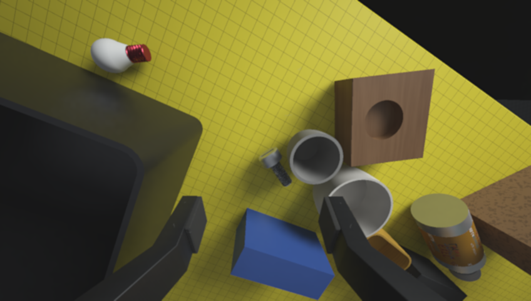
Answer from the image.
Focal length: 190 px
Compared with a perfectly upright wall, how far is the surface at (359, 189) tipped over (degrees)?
About 90°.
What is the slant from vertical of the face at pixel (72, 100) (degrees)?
About 0°.
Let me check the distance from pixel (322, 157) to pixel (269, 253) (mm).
About 105 millimetres.
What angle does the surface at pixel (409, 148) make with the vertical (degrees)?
About 90°.
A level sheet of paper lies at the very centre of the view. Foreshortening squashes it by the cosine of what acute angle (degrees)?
About 17°.
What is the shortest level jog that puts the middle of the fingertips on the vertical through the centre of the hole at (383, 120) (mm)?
About 115 millimetres.
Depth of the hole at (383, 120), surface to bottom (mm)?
About 11 millimetres.
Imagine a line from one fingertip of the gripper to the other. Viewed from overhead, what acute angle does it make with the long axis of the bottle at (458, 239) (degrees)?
About 56°.
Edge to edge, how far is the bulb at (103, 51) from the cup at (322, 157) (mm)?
About 143 millimetres.
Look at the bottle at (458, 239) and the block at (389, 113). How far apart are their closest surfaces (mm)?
About 78 millimetres.
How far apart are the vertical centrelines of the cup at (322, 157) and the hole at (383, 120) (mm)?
About 69 millimetres.
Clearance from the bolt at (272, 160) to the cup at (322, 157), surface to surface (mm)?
About 6 millimetres.
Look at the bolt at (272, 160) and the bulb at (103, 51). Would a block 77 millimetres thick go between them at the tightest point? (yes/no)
Yes.
